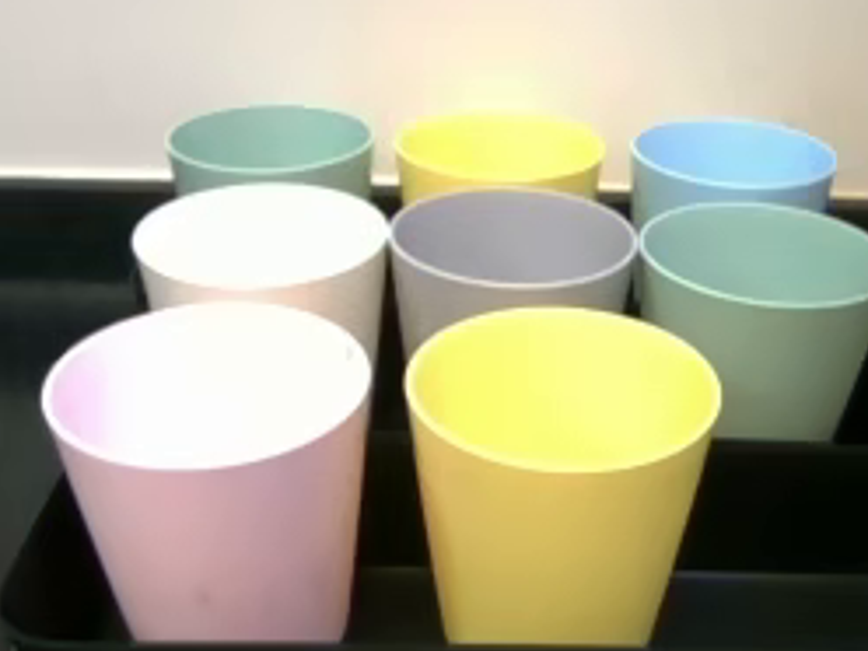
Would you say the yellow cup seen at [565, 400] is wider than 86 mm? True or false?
false

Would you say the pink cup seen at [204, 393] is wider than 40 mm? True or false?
true

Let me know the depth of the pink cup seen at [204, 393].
293 mm

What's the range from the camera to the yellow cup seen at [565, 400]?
302 mm

